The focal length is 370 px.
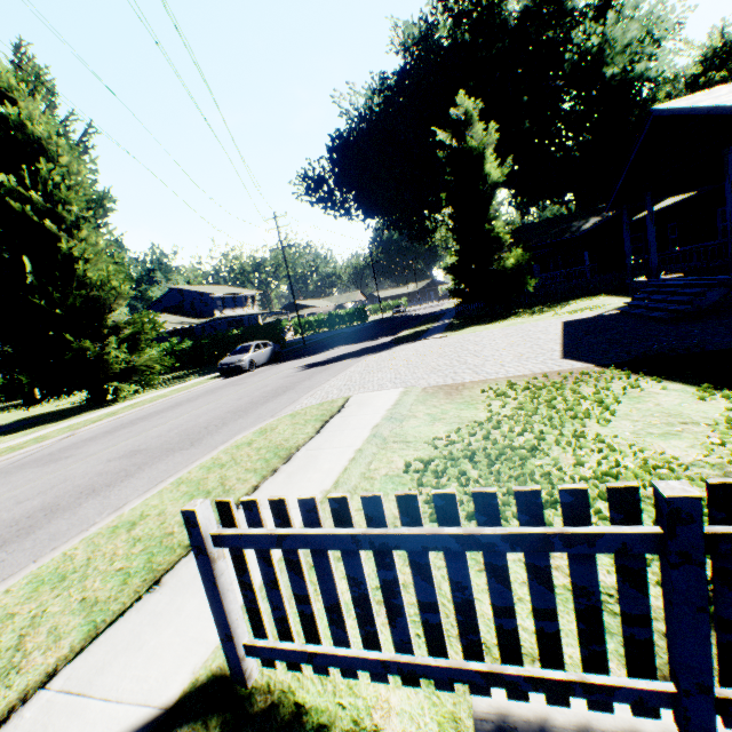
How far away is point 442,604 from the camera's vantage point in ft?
9.54

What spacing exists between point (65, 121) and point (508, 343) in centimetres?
2468

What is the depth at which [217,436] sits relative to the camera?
8758 millimetres

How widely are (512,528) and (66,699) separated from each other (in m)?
3.22

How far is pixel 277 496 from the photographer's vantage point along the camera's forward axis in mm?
2156

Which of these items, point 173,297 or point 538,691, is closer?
point 538,691

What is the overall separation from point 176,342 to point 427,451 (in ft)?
125

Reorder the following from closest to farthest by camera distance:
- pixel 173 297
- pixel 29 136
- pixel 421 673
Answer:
pixel 421 673, pixel 29 136, pixel 173 297

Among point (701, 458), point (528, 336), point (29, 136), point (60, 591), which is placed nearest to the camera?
point (60, 591)

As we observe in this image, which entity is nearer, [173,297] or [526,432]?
[526,432]

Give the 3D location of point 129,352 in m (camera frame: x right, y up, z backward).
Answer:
(-13.23, 0.74, -20.50)

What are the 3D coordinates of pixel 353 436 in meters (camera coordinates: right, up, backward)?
(-0.22, -1.26, -6.56)

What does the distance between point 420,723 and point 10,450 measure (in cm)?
1552

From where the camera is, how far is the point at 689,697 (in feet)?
5.29

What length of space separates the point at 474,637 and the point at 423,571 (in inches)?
17.5

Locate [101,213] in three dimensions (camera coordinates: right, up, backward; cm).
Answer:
(-1486, 857, -2055)

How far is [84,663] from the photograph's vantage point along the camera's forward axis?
9.08ft

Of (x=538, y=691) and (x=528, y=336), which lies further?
(x=528, y=336)

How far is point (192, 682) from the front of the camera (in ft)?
7.95

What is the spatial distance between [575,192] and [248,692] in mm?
59651

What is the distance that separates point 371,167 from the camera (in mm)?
43688

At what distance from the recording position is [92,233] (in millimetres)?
19406

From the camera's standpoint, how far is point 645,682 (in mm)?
1731
